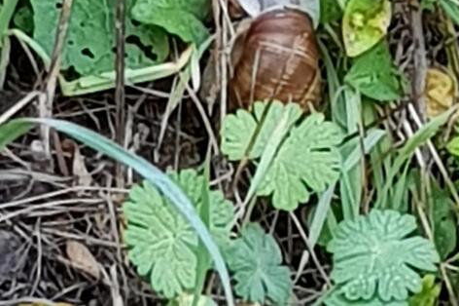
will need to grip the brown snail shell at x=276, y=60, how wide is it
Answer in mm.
roughly 34 mm
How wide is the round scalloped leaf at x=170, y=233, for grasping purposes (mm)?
roughly 41 mm
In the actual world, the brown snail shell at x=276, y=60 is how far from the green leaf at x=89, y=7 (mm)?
roughly 73 mm
